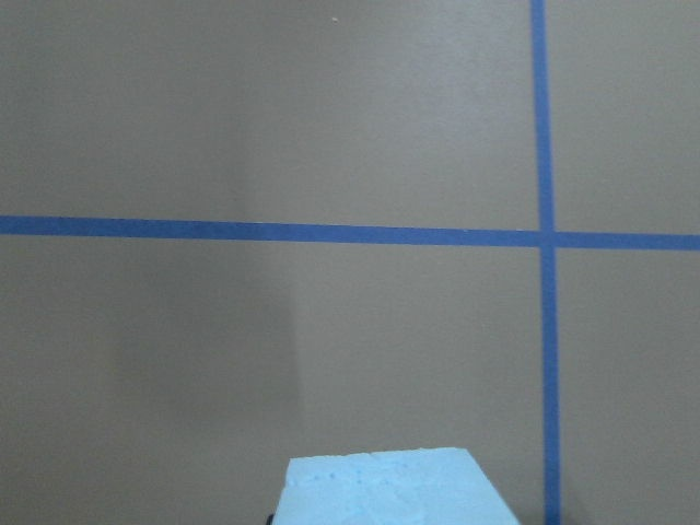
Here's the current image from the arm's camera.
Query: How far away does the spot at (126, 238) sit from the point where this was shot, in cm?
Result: 27
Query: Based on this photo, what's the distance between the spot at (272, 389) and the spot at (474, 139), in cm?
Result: 19
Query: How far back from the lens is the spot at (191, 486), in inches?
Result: 10
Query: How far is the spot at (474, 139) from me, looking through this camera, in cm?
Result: 31
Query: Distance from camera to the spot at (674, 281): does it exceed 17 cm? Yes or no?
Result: Yes.
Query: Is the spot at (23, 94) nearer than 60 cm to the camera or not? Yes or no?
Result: Yes.
